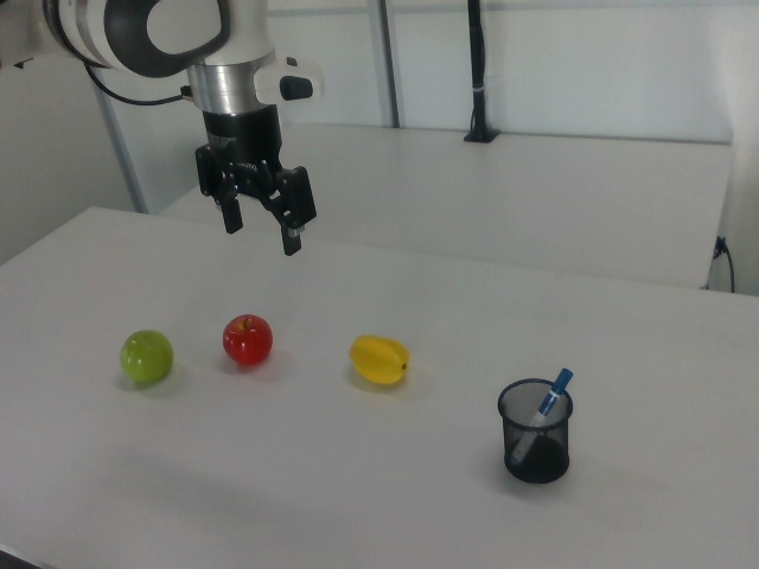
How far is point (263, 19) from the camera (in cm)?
68.2
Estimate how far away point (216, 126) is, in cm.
71.5
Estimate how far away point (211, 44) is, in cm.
62.7
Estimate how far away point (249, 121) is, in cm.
71.0
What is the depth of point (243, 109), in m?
0.696
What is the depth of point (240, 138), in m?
0.718
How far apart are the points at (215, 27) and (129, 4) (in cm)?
7.6
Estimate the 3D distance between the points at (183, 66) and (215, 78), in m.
0.053
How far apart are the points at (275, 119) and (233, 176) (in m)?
0.080
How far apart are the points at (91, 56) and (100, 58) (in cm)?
1.4
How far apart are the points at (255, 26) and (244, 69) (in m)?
0.040
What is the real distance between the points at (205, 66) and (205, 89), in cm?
2.3
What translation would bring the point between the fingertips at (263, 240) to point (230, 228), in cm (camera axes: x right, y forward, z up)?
-4.1, 1.2, 1.5
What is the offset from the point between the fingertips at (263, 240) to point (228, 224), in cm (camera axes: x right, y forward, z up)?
-4.3, 0.7, 1.8
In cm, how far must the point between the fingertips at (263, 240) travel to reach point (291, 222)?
7.1
